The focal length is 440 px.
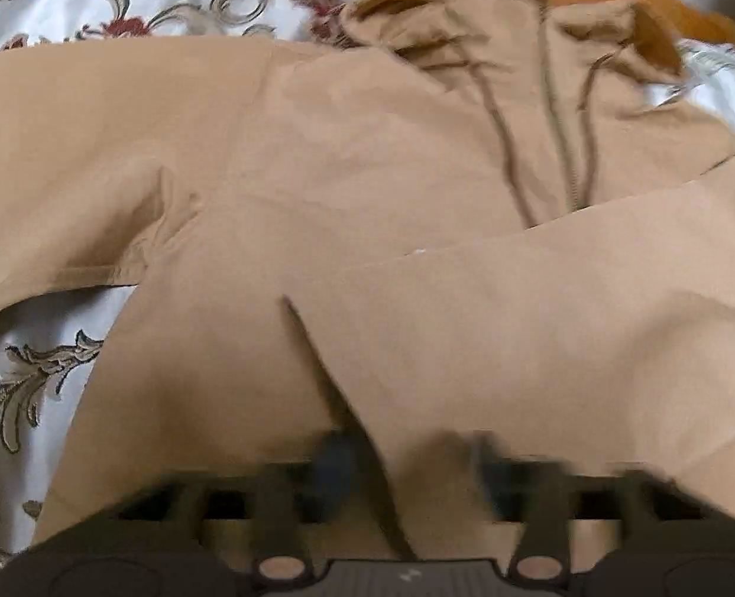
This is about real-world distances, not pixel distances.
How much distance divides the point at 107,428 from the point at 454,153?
0.830ft

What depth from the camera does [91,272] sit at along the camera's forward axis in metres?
0.170

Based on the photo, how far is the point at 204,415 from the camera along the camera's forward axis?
6.34 inches

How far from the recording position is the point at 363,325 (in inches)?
7.29

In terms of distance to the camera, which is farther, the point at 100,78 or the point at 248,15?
the point at 248,15

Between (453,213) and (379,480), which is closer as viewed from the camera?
(379,480)

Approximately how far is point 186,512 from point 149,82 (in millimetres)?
260

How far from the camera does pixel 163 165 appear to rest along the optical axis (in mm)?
213

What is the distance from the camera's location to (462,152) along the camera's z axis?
0.918 feet

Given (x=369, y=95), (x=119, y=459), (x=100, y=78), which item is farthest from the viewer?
(x=369, y=95)

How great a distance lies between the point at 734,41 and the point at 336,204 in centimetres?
67.3

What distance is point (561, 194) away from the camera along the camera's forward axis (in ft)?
0.905

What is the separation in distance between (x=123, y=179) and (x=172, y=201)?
3.0cm

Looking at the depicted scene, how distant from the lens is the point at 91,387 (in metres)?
0.153

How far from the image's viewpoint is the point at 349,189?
9.73 inches

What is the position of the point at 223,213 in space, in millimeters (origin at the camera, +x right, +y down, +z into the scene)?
(-75, -45, 217)

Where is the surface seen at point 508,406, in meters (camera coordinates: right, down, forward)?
(0.059, 0.045, 0.176)

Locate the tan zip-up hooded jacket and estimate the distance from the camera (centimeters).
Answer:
(407,174), 26.2 centimeters
